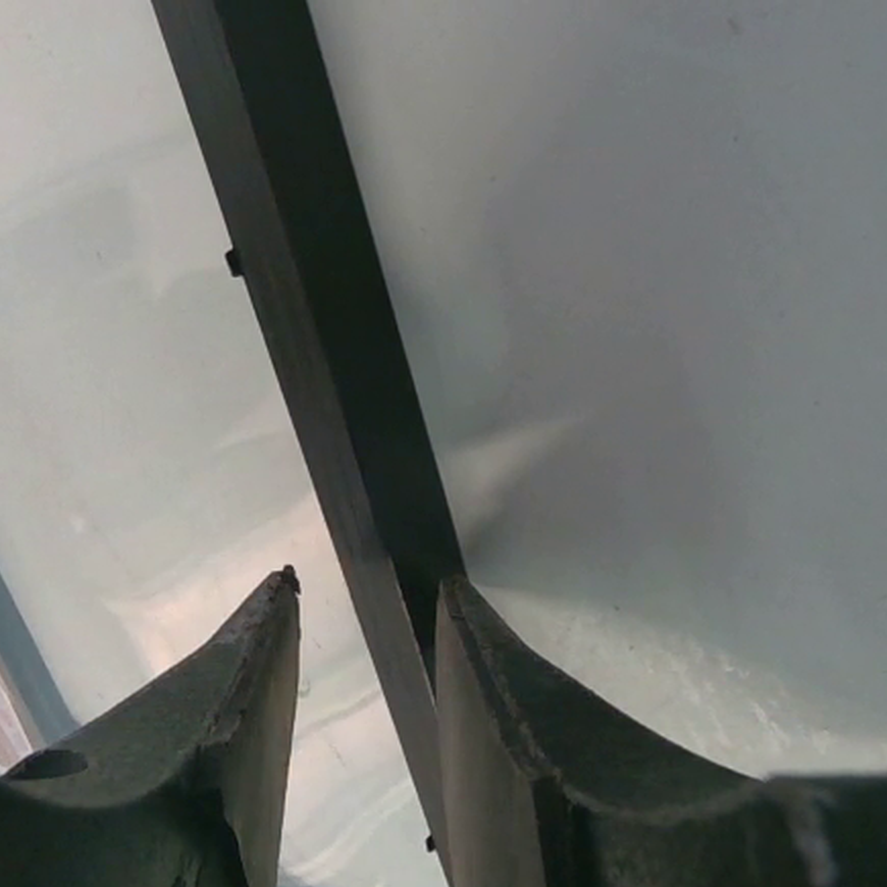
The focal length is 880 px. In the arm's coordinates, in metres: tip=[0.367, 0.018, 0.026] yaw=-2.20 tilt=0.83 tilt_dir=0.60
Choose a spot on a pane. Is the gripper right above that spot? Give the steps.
Pane: pixel (808, 243)
Where the gripper would land: (377, 580)
Offset right in the picture ≈ 0.048 m
Offset up in the picture ≈ 0.070 m
Picture right, in the arm's axes = (cos(yaw), sin(yaw)) = (cos(-2.20), sin(-2.20)) = (-0.589, -0.808)
Picture up, in the arm's axes = (-sin(yaw), cos(yaw)) = (0.808, -0.589)
Move = offset right × picture right + offset up × picture up = 0.048 × (-0.589, -0.808) + 0.070 × (0.808, -0.589) = (0.028, -0.080) m
Target = tip + move = (0.367, 0.018) + (0.028, -0.080) = (0.395, -0.062) m
Length of the move = √(0.028² + (-0.080)²) = 0.085 m
Lined up (within 0.02 m)? 0.085 ≥ 0.02, so no
